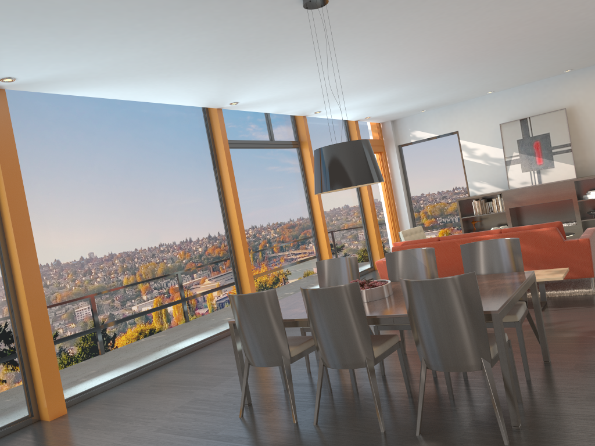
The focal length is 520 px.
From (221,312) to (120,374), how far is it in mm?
1705

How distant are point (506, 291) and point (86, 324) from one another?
13.7 feet

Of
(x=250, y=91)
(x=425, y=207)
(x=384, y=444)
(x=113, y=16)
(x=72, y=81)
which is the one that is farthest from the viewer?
(x=425, y=207)

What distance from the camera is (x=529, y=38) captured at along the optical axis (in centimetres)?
662

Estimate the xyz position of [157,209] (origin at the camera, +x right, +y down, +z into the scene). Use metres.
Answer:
(-1.74, -0.11, 6.42)

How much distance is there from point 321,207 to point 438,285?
20.5 ft

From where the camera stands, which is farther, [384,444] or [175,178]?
[175,178]

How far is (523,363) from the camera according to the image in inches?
146

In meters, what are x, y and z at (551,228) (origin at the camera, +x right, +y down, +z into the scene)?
(2.83, 0.11, 5.74)

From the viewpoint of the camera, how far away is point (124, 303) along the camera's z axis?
230 inches

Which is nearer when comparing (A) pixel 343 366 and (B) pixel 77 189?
(A) pixel 343 366

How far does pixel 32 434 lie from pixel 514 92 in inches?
387

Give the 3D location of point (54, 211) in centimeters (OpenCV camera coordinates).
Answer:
(-251, -7, 533)

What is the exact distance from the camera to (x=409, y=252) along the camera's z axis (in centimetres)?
472

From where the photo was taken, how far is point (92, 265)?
558 centimetres

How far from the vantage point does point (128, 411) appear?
4647 millimetres

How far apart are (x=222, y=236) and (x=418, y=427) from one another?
15.2 ft

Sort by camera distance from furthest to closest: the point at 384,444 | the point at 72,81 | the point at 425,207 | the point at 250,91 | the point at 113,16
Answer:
the point at 425,207 > the point at 250,91 > the point at 72,81 > the point at 113,16 > the point at 384,444

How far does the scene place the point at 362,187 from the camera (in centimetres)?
1078

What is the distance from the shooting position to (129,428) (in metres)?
4.22

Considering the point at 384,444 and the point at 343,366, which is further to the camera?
the point at 343,366

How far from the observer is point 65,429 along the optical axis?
4479mm

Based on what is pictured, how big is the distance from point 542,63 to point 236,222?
18.4 ft
